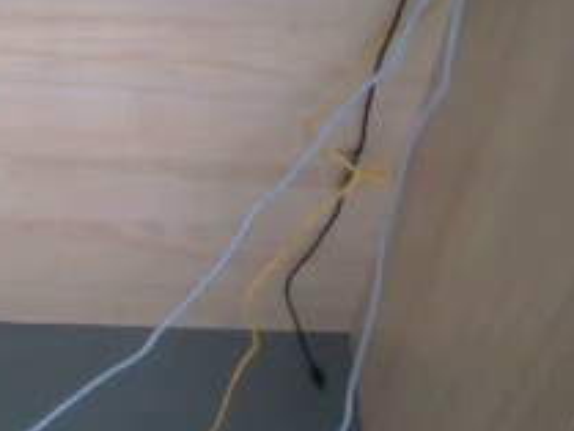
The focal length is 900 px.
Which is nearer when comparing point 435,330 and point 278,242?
point 435,330

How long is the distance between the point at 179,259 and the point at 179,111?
0.253m

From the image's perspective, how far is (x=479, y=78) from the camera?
0.901 m

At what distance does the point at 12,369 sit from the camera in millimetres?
1257

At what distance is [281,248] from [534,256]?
0.501m

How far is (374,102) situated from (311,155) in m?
0.101

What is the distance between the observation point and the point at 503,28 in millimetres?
845

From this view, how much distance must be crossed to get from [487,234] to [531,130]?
119 millimetres

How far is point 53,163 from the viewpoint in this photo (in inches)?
43.26

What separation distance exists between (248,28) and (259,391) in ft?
1.739

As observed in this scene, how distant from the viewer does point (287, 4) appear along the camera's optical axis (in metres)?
0.962

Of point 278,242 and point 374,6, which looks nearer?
point 374,6

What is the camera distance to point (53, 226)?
1175 mm

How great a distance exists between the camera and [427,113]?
104.4 cm

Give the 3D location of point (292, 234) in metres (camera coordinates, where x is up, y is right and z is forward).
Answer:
(-0.026, 0.006, 1.205)

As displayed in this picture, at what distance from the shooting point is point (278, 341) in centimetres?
133.1

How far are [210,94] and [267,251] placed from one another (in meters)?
0.266

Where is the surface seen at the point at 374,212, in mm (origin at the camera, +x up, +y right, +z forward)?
(3, 108, 1182)

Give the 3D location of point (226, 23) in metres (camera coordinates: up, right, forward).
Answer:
(0.201, -0.064, 0.974)

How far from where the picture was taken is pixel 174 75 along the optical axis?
101.7cm
